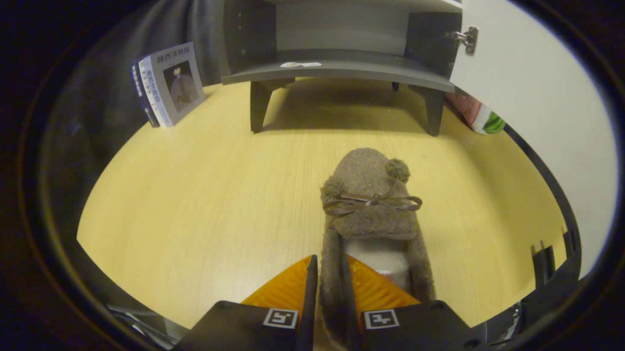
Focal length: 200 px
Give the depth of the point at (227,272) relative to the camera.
15.5 centimetres
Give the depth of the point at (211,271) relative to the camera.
15.5 centimetres
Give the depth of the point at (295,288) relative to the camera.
9.5 centimetres
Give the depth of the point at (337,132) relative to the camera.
32.0 centimetres
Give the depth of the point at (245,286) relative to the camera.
14.6 centimetres
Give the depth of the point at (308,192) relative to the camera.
22.7 centimetres
